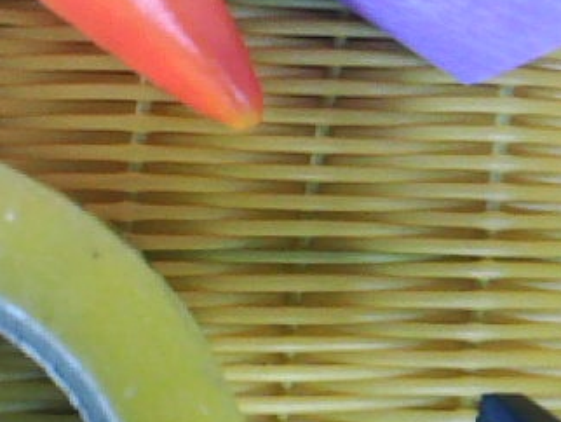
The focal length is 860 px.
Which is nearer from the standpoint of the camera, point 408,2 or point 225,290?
point 408,2

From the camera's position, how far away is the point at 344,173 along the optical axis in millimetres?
163

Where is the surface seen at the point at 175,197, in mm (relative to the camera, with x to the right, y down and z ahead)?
(-20, -2, 159)

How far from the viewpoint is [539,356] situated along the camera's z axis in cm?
16.9

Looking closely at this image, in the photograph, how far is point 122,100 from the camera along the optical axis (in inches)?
6.19

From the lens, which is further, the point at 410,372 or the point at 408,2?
the point at 410,372

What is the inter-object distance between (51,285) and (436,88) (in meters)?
0.092

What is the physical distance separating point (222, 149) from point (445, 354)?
0.058m

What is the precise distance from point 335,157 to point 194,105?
3.2 cm

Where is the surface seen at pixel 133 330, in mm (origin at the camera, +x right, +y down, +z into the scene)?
(-19, 15, 107)

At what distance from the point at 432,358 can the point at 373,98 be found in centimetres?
5.1

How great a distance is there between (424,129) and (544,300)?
0.040 metres

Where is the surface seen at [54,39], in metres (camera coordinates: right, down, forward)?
(-0.041, -0.031, 0.154)

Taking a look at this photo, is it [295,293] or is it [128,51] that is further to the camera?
[295,293]

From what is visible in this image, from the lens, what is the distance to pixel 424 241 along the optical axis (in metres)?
0.166

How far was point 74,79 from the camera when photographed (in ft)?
0.511

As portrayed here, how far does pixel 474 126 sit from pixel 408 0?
0.037 meters

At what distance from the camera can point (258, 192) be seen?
0.529 ft

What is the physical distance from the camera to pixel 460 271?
0.167 meters

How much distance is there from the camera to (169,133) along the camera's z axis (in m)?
0.159

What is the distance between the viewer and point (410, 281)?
0.547 ft
